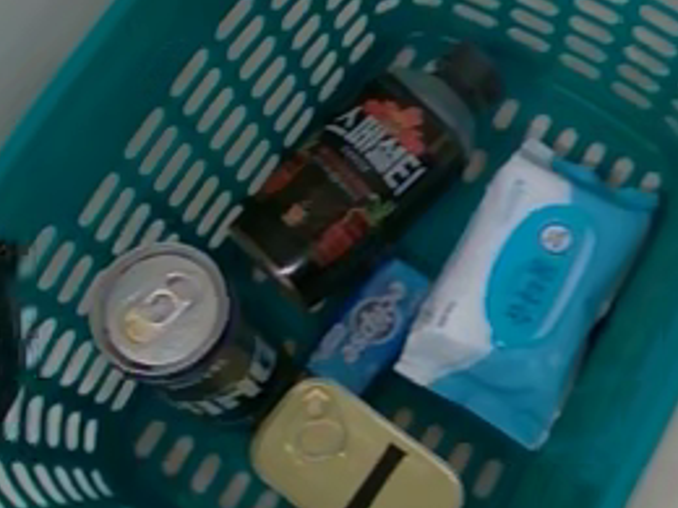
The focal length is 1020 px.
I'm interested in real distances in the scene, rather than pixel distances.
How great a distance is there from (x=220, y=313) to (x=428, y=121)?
0.165 metres

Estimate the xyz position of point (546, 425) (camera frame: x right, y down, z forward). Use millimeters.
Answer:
(103, 84, 502)

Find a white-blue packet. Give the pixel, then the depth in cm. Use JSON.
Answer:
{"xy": [533, 290], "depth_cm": 50.3}

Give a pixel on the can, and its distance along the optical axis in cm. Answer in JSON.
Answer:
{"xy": [181, 324], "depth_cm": 41.5}

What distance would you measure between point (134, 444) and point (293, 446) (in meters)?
0.095

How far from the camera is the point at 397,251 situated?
562 millimetres

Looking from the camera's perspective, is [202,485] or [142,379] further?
[202,485]

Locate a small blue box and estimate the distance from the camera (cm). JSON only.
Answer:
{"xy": [371, 324], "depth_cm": 53.7}

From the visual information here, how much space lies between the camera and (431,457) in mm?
488

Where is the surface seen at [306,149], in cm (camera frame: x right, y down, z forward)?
(-1.6, -5.4, 52.5)

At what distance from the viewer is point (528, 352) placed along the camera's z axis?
49.7 cm

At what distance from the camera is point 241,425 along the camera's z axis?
527 millimetres

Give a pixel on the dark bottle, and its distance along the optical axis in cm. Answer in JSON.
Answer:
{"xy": [363, 173], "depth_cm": 51.4}

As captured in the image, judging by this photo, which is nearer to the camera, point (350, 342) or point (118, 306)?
point (118, 306)

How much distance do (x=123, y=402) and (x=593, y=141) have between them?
0.292 m

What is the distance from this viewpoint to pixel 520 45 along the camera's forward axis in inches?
22.56

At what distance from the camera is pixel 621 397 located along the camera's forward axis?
14.86 inches

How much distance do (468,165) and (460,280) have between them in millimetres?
89

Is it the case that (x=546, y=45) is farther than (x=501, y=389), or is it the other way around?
(x=546, y=45)

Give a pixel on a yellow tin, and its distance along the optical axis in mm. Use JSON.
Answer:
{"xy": [358, 475], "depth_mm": 491}

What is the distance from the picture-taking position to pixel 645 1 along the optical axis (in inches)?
18.87

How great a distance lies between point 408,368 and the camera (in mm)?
522
